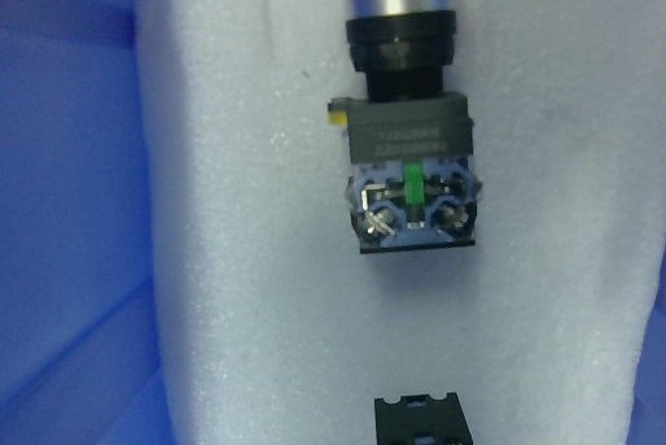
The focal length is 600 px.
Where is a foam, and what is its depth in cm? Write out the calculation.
Location: (288, 328)
Edge pixels: (157, 288), (656, 288)
Apparent span = 656 - 157 = 499 px
Physical span ≈ 16.4 cm
Distance = focal length · physical span / apparent span = 600 · 16.4 / 499 = 19.7 cm
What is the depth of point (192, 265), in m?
0.19
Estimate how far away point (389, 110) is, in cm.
15.8
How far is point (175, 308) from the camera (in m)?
0.20
